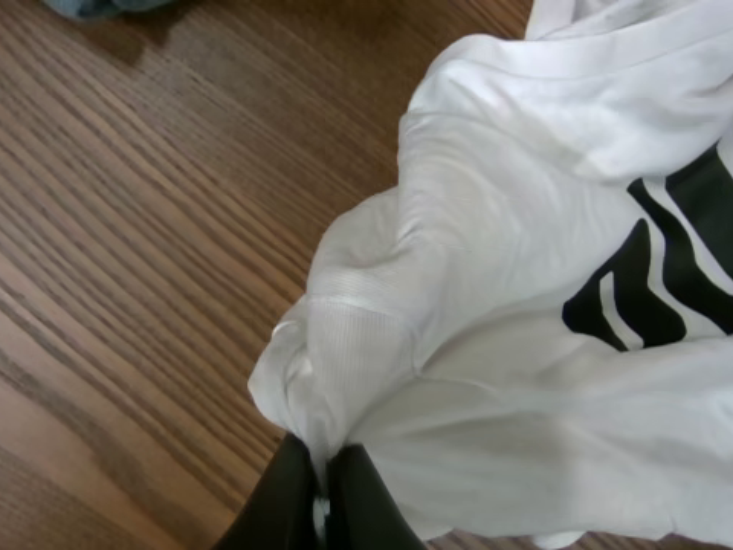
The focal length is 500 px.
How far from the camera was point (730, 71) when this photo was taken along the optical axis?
211 millimetres

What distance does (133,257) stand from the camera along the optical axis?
0.649 feet

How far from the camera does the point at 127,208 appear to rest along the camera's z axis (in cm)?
19.5

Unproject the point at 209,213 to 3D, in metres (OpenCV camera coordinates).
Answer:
(-0.065, -0.026, 0.201)

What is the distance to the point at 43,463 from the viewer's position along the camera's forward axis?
0.663 ft

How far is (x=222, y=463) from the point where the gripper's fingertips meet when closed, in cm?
14.1

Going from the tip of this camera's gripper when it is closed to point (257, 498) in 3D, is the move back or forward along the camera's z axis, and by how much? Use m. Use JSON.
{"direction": "back", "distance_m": 0.030}

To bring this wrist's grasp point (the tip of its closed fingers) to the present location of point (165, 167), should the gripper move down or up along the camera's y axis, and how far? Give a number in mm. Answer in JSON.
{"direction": "up", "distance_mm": 78}

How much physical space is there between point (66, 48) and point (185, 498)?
195 millimetres

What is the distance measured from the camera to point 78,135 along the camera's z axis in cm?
18.9

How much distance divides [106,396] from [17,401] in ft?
0.122

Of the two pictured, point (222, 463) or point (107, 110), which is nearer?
point (107, 110)

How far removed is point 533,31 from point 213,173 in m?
0.143

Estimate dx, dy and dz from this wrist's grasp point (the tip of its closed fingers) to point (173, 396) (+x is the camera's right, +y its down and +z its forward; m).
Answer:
(-0.075, 0.018, 0.113)

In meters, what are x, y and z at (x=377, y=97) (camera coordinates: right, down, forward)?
(0.004, -0.073, 0.206)

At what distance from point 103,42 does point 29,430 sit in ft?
0.538

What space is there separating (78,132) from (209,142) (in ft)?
0.171

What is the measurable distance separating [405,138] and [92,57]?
0.128 meters

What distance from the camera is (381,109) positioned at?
0.207 meters

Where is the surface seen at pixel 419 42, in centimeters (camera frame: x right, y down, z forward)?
(2.1, -9.6, 20.6)

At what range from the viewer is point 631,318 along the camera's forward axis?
216mm

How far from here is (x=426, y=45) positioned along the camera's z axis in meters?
0.206

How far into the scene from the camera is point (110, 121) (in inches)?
7.49
